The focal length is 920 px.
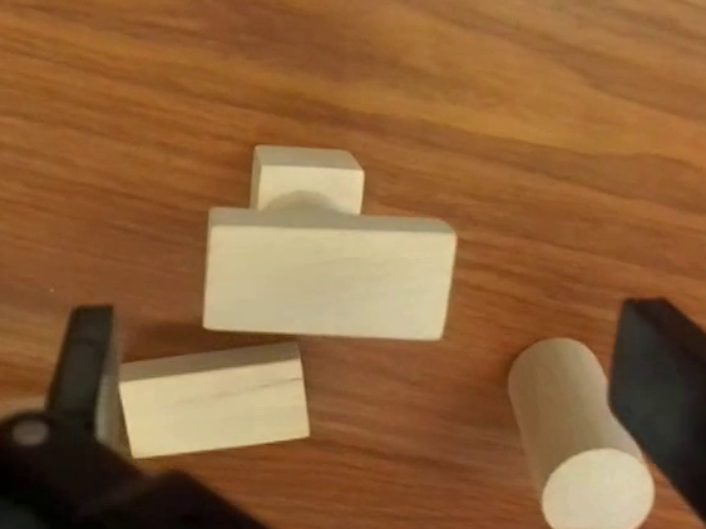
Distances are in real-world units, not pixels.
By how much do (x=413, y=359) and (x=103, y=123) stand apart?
0.13m

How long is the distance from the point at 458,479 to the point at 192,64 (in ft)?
0.59

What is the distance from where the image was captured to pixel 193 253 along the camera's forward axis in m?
0.31

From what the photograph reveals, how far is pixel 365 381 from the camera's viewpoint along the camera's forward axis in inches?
13.00

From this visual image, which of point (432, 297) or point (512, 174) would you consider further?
point (512, 174)

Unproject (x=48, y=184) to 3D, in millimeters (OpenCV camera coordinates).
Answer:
(-100, -26, 292)

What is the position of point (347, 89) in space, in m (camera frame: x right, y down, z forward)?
(-0.002, -0.056, 0.294)

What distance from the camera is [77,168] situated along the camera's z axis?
11.45 inches

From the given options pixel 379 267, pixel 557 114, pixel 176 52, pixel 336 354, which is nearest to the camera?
pixel 379 267

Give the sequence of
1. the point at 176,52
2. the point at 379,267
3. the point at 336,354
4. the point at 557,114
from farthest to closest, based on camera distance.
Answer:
the point at 336,354, the point at 557,114, the point at 176,52, the point at 379,267

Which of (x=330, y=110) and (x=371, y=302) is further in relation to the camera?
(x=330, y=110)

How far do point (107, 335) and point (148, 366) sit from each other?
18.0 centimetres

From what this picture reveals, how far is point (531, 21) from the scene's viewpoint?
11.56 inches

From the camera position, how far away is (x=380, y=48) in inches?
11.43

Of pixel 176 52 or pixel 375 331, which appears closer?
pixel 375 331

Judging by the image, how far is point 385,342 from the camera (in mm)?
326

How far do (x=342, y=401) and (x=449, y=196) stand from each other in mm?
83

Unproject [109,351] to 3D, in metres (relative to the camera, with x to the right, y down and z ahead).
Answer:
(-0.037, 0.013, 0.137)

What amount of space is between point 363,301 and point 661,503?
18.3 cm

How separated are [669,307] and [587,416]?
0.470 feet

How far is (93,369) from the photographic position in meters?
0.13

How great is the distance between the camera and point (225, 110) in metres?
0.29

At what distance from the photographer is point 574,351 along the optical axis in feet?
1.07
